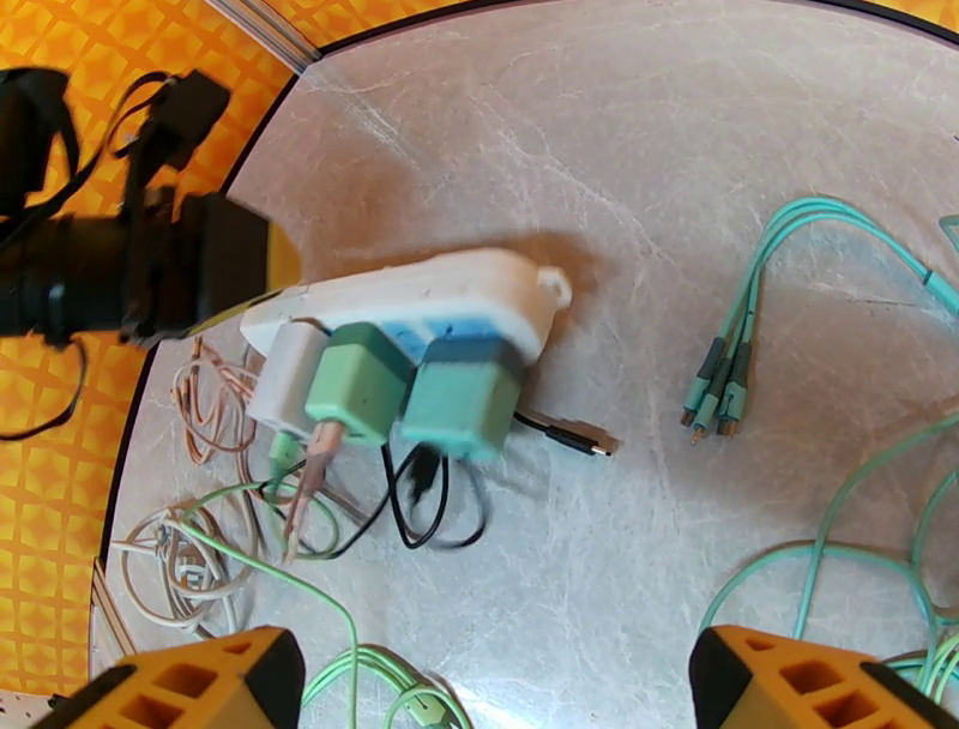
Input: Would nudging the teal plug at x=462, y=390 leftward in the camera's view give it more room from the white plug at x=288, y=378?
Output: no
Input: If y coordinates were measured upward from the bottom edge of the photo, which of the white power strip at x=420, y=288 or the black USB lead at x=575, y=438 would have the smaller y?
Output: the black USB lead
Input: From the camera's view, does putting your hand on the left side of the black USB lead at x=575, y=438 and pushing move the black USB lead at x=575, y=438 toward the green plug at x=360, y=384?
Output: no
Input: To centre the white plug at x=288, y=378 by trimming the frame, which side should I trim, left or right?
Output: right
